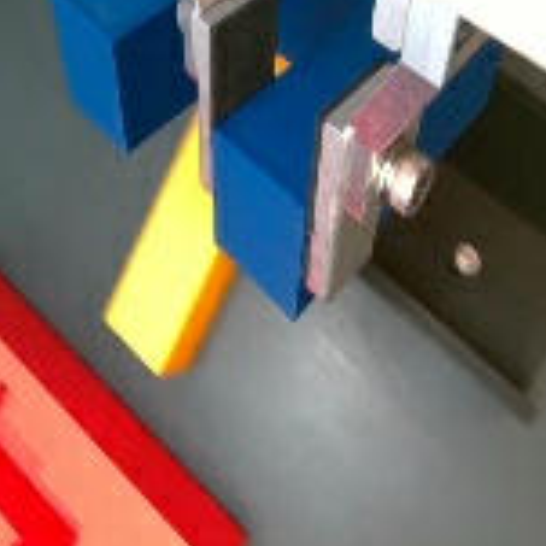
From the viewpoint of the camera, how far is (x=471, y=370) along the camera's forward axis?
0.761 ft

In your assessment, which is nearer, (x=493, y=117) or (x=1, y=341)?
(x=493, y=117)

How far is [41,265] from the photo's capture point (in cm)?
34.4

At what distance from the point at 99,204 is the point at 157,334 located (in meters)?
0.09

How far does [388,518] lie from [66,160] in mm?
242

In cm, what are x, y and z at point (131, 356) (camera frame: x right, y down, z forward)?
(-8.2, 3.6, 32.4)

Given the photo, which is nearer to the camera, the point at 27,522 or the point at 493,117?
the point at 493,117

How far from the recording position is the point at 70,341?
13.23 inches

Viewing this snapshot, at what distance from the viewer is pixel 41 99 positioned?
13.81 inches

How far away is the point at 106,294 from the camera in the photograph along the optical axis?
13.03 inches

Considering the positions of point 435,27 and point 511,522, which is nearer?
point 435,27

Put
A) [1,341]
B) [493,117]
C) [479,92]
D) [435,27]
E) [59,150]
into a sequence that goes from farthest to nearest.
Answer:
[59,150], [1,341], [493,117], [479,92], [435,27]

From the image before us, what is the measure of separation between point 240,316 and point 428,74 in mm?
211

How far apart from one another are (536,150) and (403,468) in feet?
0.41

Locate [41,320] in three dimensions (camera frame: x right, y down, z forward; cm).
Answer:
(-14.1, 2.1, 33.7)

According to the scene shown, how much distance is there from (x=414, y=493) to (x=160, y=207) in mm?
165

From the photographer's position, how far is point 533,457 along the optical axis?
0.875 feet

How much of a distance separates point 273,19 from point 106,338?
218 mm

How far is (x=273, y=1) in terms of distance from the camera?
148 millimetres

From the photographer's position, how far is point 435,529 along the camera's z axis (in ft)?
0.90

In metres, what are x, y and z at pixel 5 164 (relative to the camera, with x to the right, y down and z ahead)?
(-0.170, -0.052, 0.356)

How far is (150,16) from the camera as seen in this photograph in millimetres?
176

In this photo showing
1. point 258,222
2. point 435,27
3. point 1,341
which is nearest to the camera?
point 435,27
